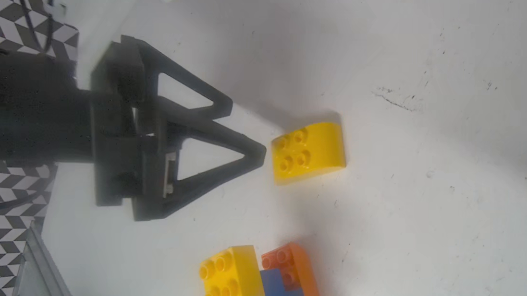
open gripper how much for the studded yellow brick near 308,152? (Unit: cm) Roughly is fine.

3 centimeters

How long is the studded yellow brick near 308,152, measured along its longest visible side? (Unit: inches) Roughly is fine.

2 inches

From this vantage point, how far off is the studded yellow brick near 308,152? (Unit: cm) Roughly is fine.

23 centimeters

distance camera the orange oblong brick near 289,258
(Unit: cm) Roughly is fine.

23 centimeters

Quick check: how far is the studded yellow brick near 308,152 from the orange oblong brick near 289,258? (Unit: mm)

71 millimeters

